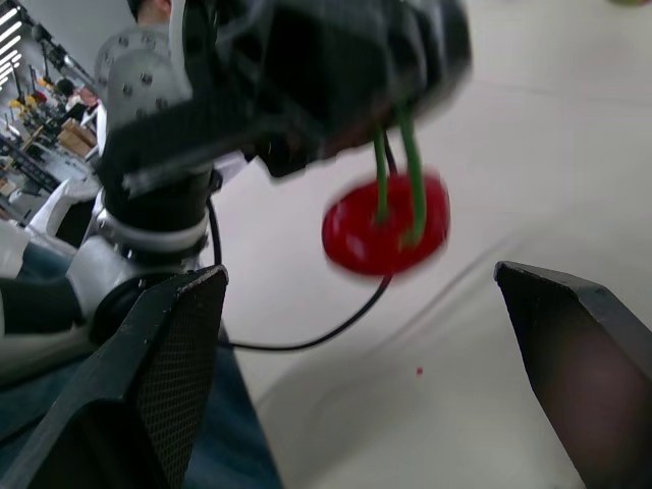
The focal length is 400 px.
- checking depth order, the cherries at column 384, row 221 or the spot at column 131, row 232 nearer the camera?
[1] the cherries at column 384, row 221
[2] the spot at column 131, row 232
- [1] the cherries at column 384, row 221
- Do you think the spot at column 133, row 327 or the spot at column 147, row 163 is closer to the camera?
[1] the spot at column 133, row 327
[2] the spot at column 147, row 163
- [1] the spot at column 133, row 327
- is the spot at column 80, row 280 further away than 10 cm from cam
[1] Yes
[2] No
- [1] Yes
